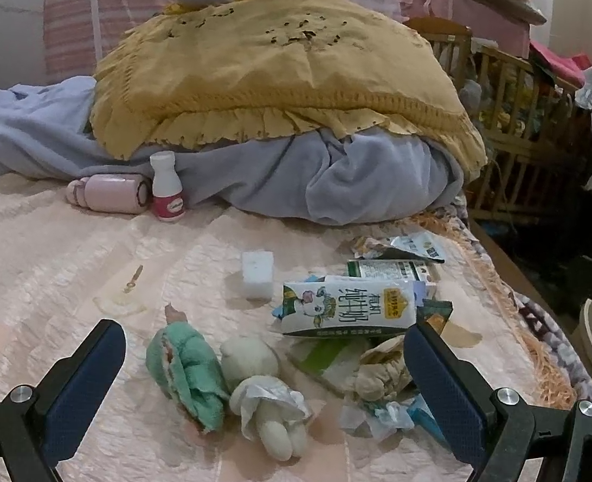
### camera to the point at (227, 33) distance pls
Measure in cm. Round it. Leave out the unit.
48

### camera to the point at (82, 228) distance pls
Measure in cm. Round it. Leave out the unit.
46

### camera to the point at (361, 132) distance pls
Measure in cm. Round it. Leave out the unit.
44

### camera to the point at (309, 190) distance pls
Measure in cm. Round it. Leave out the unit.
45

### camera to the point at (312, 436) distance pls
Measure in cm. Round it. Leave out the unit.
24

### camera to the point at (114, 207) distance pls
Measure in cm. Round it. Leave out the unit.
49

